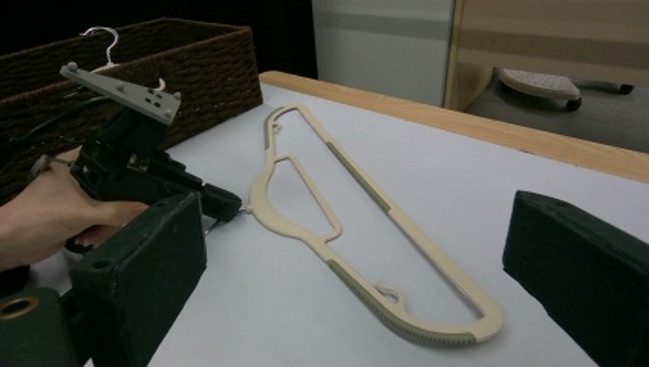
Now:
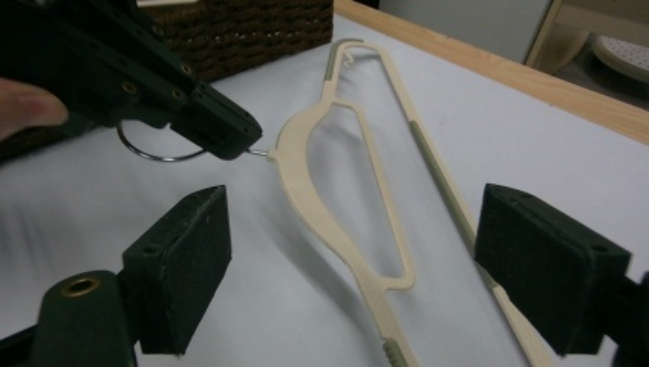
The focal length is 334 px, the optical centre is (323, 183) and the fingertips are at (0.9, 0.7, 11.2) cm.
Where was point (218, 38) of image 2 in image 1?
[180, 113]
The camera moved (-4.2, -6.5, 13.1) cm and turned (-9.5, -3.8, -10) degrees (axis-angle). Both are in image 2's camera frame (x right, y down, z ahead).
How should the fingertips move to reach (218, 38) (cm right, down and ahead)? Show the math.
Match in image 1: (180, 113)
Lens distortion: small
Without the rotation = (180, 113) rotated by (9.5, 3.8, 10) degrees = (218, 32)
Shift in y = 32 - 38 = -6 px, too small to triangulate
Depth by eye ≈ 30.9 cm
Right of the camera ≈ -9.9 cm
Down from the camera ≈ -13.5 cm
From the fingertips = (right, down, depth) - fingertips = (-9.9, -13.5, 30.9) - (0.9, 0.7, 11.2) = (-10.8, -14.2, 19.7) cm
Would closing now pinch that exact spot? no
